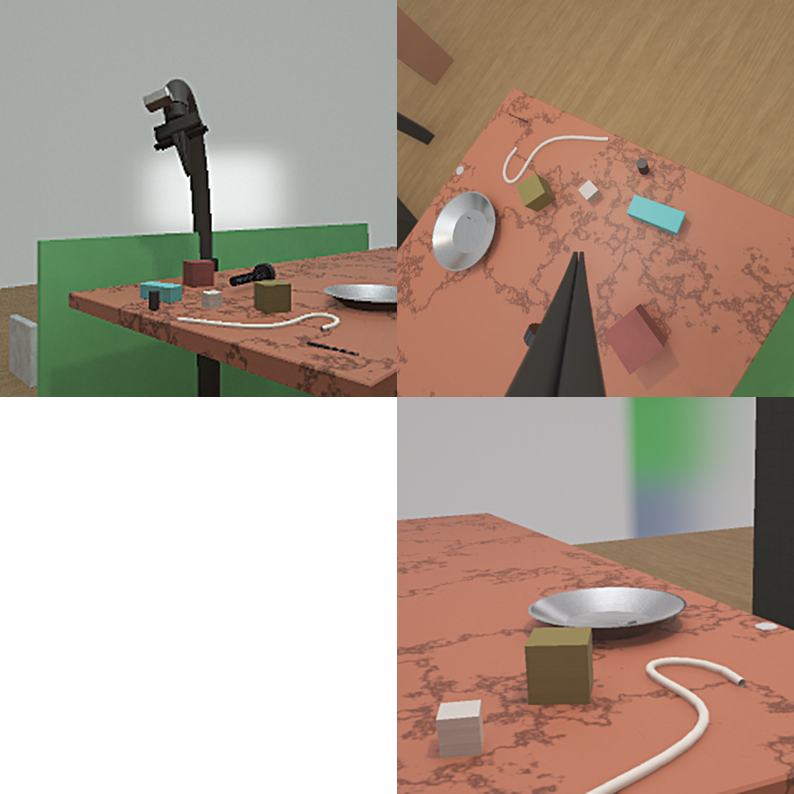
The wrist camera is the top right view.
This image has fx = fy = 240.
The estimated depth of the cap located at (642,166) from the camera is 38.2 cm.
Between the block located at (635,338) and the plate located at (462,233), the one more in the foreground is the block.
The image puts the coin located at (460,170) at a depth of 54.9 cm.
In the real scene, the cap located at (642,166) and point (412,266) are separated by 53.3 cm, point to point.
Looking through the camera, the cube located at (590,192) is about 40.4 cm away.
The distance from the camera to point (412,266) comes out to 51.5 cm.
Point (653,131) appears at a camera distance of 113.5 cm.
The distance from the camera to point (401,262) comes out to 52.9 cm.
